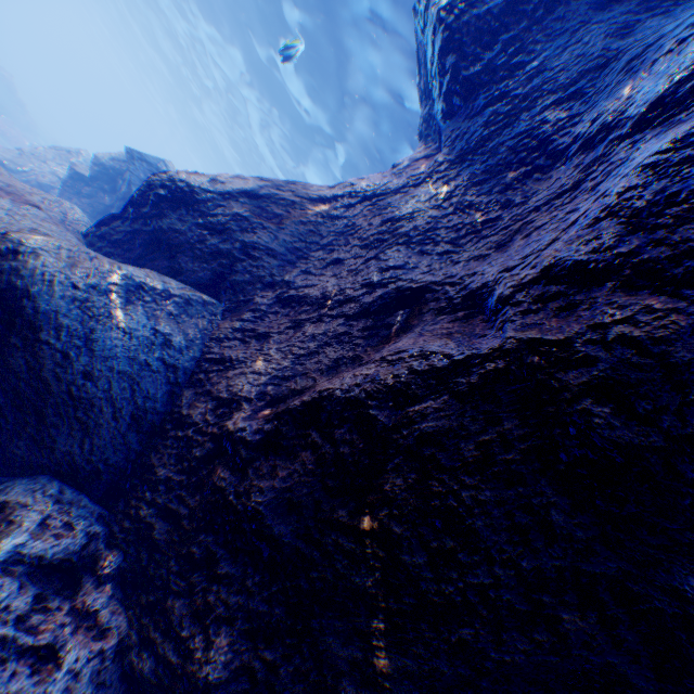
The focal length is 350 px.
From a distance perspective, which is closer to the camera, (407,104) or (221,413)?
(221,413)

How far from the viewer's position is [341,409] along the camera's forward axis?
209 centimetres

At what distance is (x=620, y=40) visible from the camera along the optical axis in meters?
2.74

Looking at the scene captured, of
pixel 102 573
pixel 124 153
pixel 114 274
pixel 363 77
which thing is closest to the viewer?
pixel 102 573

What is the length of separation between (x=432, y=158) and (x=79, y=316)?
13.2 feet

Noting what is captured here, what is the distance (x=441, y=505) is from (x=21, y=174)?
14732 mm

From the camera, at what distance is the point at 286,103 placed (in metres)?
18.0

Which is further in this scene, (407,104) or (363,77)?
(363,77)

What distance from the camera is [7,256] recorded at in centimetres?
271

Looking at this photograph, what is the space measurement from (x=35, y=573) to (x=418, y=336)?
8.81 ft

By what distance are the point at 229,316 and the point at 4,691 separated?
2.73m

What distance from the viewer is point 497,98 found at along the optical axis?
131 inches

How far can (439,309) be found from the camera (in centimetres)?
242

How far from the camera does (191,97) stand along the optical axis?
107 ft

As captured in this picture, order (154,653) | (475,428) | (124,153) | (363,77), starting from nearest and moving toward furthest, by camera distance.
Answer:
(475,428)
(154,653)
(124,153)
(363,77)

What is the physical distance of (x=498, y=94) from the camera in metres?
3.32

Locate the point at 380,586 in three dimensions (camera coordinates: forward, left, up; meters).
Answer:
(1.70, -0.16, -1.17)

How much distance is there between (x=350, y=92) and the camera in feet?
43.5

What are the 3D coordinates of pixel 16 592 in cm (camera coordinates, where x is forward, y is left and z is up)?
(189, 180, -134)

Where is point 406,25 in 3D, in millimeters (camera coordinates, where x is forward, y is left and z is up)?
(9539, -1625, 8839)

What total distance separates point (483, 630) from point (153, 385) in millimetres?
2684

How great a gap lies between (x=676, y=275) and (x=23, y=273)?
400 cm

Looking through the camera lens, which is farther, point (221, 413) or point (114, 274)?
point (114, 274)
